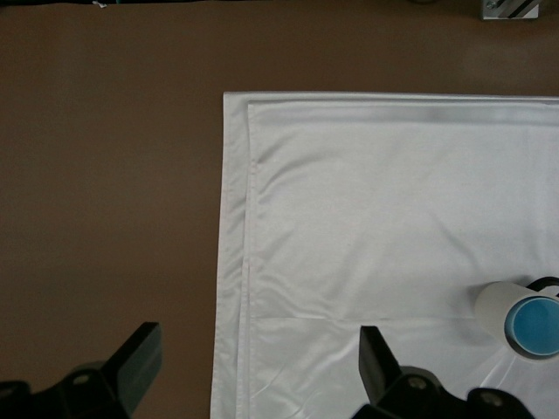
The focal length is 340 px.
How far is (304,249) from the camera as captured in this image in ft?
1.803

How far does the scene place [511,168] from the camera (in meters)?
0.522

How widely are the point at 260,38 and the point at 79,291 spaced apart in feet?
1.733

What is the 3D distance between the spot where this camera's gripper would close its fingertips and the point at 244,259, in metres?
0.396

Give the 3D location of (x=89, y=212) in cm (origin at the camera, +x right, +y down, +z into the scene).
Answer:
(-33.3, -0.1, 58.1)

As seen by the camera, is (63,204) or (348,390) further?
(63,204)

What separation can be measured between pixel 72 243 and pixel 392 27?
0.643m

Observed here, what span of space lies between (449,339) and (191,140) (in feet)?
1.732

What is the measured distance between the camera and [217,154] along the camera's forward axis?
561 millimetres

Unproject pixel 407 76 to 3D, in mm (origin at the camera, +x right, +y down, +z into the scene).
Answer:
(198, -217, 532)

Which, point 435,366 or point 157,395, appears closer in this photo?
point 435,366

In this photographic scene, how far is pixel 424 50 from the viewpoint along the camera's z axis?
530 mm

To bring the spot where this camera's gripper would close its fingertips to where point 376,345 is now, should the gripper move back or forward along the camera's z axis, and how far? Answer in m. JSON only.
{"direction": "back", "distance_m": 0.035}

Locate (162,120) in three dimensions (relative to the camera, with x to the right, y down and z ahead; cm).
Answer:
(-20.1, -15.7, 56.8)

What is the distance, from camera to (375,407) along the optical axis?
0.087m

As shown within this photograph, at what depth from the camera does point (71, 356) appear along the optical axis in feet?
1.929

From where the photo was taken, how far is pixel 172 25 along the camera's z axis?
563 mm

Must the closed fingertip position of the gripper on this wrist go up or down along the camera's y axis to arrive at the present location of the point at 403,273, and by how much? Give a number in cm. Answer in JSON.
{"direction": "down", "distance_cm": 3.4}

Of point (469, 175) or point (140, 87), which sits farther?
point (140, 87)

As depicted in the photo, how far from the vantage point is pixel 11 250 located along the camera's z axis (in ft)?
1.946

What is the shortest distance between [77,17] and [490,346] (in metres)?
0.876

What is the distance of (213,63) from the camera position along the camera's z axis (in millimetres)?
559

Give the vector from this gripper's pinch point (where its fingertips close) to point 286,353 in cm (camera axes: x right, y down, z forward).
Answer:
(1.8, 16.8, 39.0)

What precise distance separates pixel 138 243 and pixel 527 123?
0.655 metres

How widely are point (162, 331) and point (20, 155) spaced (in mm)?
397
